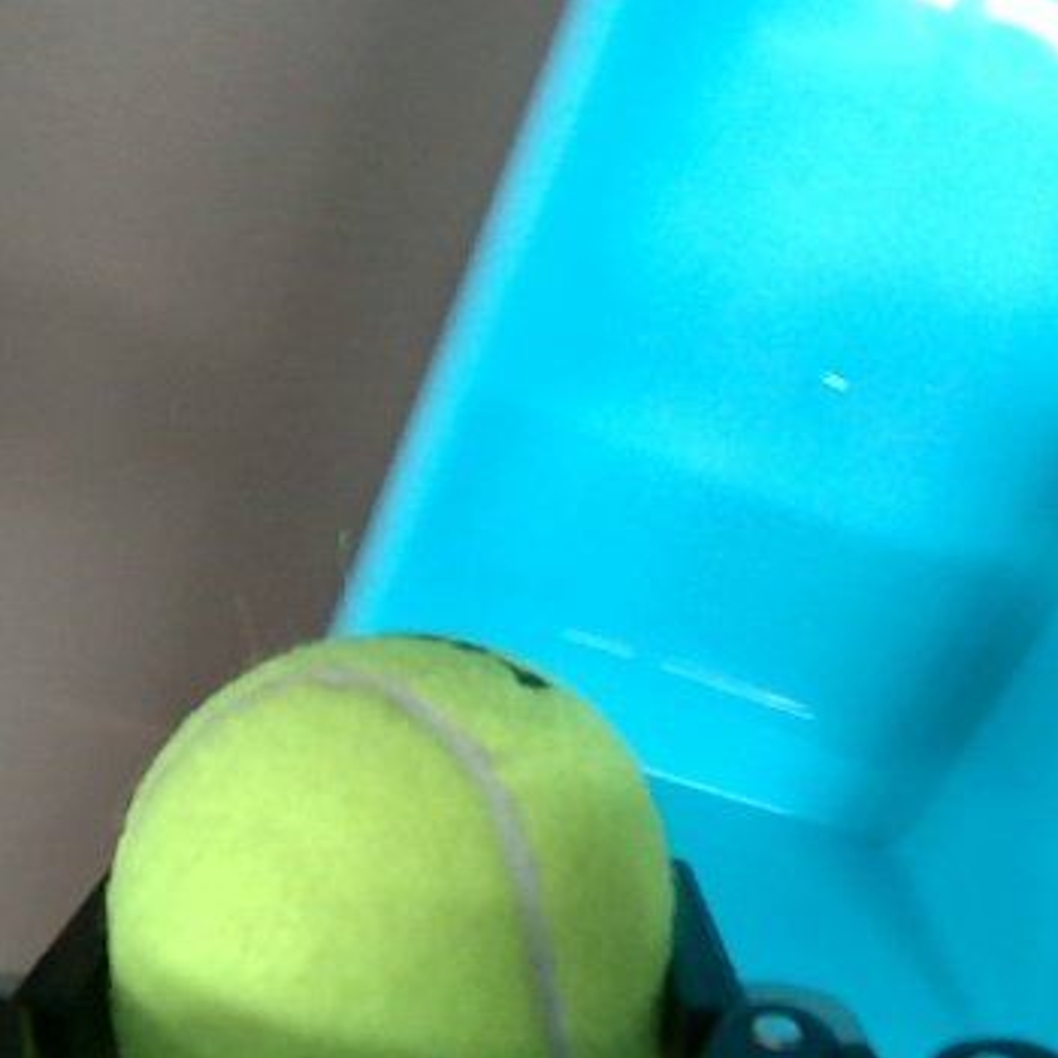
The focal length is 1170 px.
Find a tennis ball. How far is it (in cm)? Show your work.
Location: (391, 896)
Edges: (110, 921), (669, 921)
Apparent size = 669 − 110 = 559 px
True size ≈ 6.0 cm
Distance from the camera = focal length × true size ÷ apparent size = 1170 × 6.0 ÷ 559 = 12.6 cm
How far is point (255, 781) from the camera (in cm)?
12.0
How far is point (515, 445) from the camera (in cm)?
35.6
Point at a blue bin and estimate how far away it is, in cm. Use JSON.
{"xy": [935, 403], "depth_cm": 35.5}
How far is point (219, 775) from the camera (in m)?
0.122
